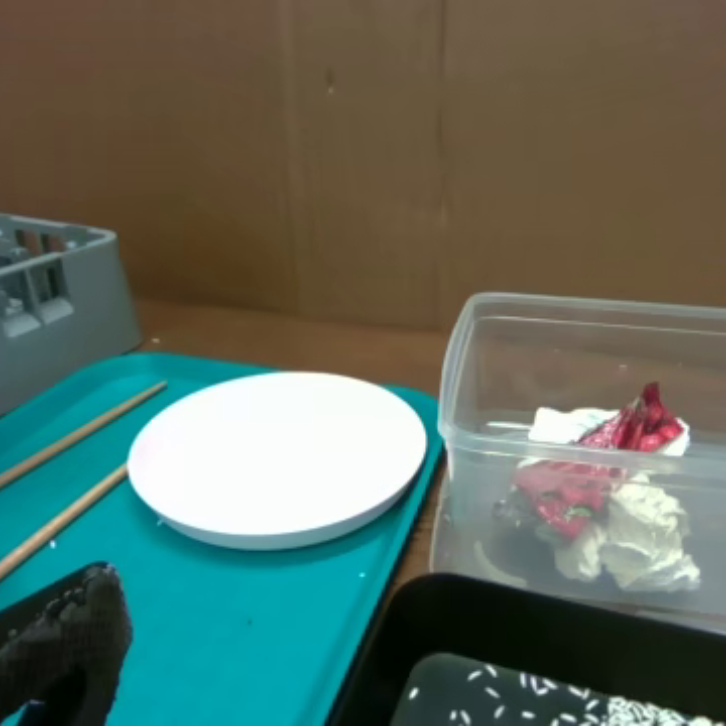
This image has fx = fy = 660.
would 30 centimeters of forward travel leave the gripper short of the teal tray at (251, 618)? no
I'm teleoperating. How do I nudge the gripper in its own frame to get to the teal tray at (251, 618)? left 9.1 centimeters, down 17.6 centimeters, forward 16.5 centimeters
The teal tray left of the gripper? yes
